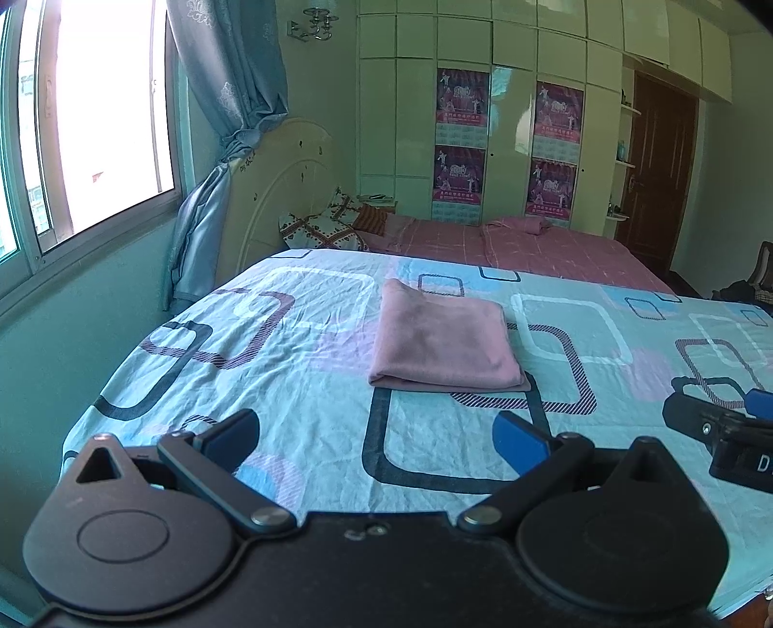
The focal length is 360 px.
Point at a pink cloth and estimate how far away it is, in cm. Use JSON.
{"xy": [436, 343], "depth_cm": 54.2}
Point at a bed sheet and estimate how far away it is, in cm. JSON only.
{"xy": [280, 343], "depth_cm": 59.2}
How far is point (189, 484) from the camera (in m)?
0.071
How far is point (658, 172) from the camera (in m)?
2.445
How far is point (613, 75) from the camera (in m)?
1.779
